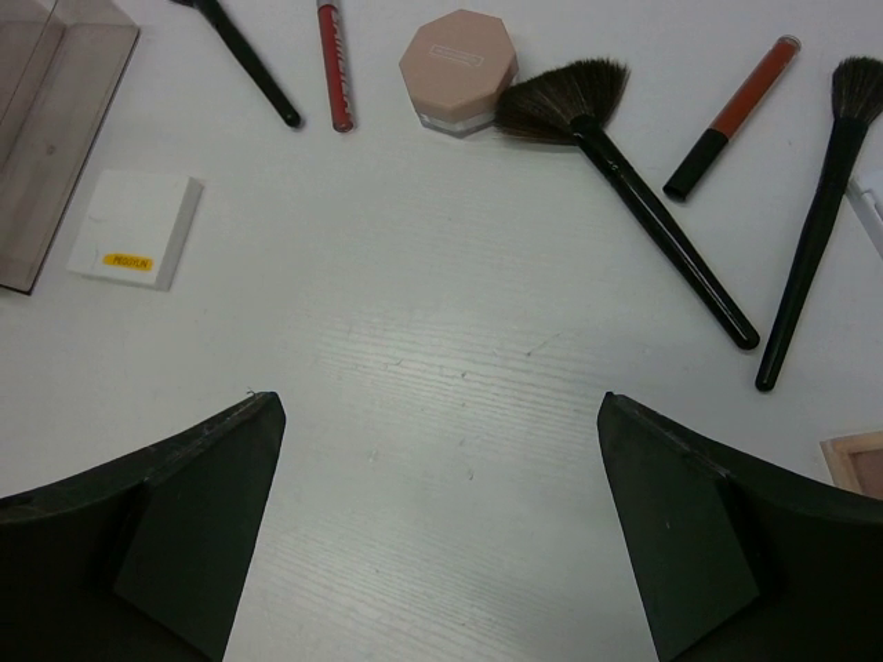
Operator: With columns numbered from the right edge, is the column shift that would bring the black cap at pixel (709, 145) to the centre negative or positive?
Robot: positive
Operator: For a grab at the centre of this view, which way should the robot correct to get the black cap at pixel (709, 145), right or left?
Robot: right
